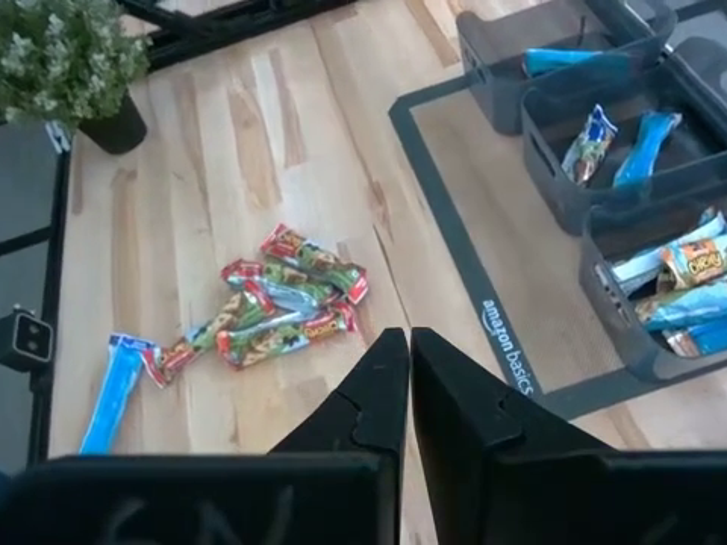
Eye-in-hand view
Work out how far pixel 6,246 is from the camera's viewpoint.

I'd say 1815 mm.

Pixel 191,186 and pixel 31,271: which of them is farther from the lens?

Pixel 31,271, I'd say.

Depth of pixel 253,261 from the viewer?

Around 531 mm.

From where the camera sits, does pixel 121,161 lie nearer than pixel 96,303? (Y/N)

N

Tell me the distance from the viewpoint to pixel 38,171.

1996 mm from the camera.

